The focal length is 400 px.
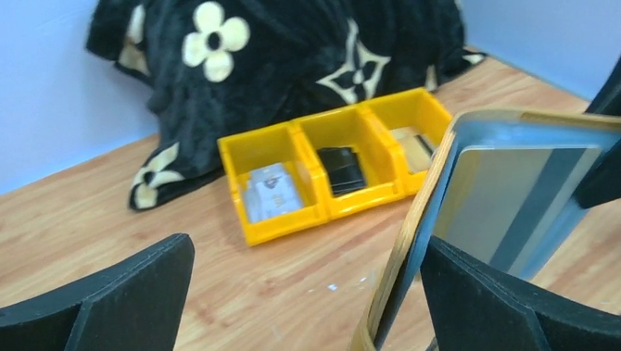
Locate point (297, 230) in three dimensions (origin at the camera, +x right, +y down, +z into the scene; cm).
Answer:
(-1.8, 7.7, 56.0)

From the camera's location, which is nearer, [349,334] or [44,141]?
[349,334]

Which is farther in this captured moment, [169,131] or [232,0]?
[169,131]

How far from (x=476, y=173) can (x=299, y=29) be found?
524 millimetres

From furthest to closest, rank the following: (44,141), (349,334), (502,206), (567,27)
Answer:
(567,27)
(44,141)
(349,334)
(502,206)

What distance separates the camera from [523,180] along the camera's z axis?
6.17 inches

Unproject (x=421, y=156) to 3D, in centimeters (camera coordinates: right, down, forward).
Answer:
(18.5, -3.2, 67.4)

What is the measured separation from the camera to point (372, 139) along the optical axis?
63.2 centimetres

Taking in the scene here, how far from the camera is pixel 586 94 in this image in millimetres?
848

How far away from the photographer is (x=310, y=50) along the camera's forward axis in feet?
2.07

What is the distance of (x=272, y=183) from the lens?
0.64m

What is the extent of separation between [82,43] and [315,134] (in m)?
0.41

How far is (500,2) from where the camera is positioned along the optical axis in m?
0.92

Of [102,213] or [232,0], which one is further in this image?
[102,213]

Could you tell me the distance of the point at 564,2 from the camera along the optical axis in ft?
2.65

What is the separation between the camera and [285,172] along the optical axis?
656mm

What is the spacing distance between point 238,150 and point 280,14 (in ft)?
0.71

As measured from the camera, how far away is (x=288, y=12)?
2.013 feet

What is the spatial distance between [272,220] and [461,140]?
423mm

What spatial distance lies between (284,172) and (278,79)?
14.8 cm

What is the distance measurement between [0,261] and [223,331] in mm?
377

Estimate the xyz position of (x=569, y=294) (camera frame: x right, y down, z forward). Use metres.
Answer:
(0.320, 0.148, 0.491)

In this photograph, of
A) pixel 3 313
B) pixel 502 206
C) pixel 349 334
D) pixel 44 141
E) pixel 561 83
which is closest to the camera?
pixel 3 313
